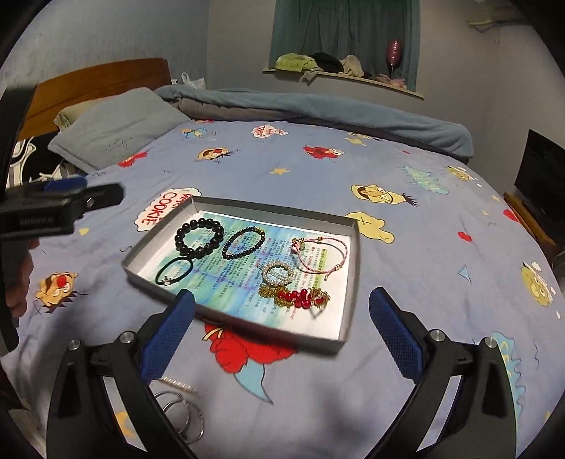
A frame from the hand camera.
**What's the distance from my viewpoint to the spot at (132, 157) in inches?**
roughly 23.5 inches

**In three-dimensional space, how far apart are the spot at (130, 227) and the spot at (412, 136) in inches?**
roughly 44.3 inches

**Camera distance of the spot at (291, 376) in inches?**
roughly 6.8 inches

